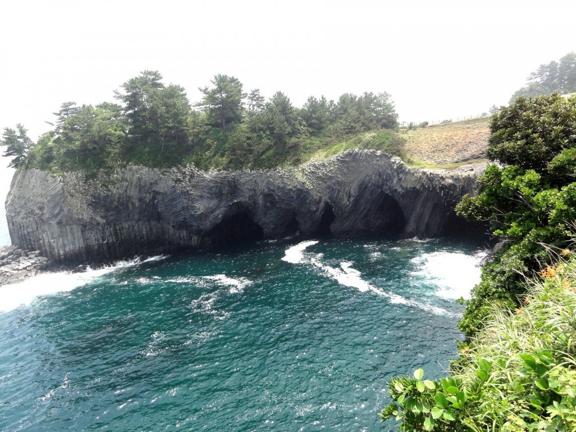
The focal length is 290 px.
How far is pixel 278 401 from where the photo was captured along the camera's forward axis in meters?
15.5

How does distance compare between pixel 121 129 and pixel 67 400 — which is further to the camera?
pixel 121 129

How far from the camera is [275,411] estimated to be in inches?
587

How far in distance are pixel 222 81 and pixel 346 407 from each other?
52.8m

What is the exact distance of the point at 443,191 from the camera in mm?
39094

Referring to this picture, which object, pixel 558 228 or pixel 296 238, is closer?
pixel 558 228

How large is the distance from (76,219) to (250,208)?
24.8 meters

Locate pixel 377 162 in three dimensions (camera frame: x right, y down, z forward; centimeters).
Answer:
(1327, -788, 4306)

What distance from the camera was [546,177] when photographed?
52.1 feet

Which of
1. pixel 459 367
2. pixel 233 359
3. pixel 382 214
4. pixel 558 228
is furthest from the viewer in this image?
pixel 382 214

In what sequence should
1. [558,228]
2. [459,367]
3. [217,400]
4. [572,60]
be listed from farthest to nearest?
[572,60] > [217,400] > [558,228] > [459,367]

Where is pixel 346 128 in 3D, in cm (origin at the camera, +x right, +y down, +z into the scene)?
(1045, -1570, 5228)

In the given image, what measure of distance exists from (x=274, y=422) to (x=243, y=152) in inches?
1592

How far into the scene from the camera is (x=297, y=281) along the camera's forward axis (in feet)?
100.0

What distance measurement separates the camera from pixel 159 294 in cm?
3061

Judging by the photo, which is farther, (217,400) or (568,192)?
(217,400)

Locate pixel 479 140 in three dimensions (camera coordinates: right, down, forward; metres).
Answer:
(29.56, -11.68, 44.88)

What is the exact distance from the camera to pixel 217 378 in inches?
697

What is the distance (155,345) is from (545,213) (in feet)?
84.3

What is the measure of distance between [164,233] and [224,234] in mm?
9621

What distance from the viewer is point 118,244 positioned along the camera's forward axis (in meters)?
43.1

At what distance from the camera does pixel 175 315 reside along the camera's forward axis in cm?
2584

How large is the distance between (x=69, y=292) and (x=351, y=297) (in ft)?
103
